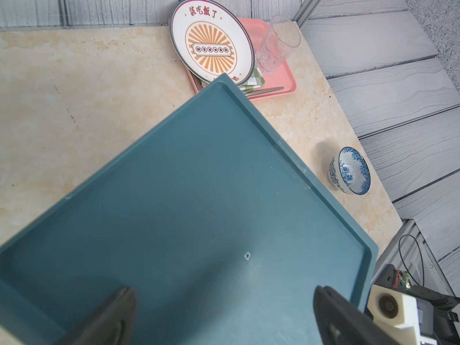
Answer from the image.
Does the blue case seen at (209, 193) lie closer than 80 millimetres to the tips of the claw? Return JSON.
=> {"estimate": true}
